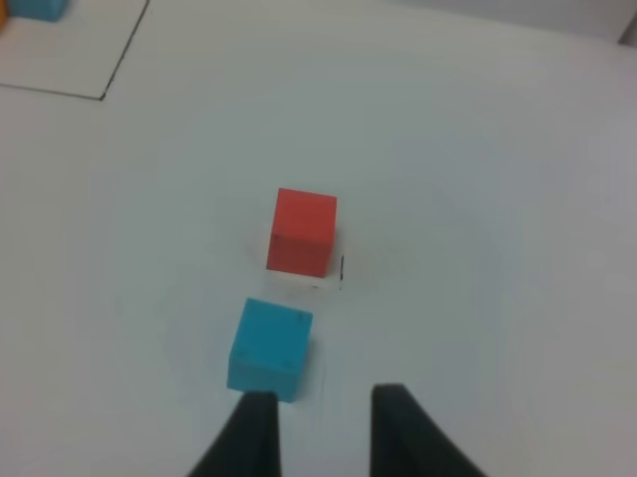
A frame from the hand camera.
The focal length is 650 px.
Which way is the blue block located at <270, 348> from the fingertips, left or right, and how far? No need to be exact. 1 cm left
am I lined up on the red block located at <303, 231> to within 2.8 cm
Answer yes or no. No
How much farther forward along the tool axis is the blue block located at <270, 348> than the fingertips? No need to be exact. 21 cm
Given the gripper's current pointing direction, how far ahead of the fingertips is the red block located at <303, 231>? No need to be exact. 28 cm
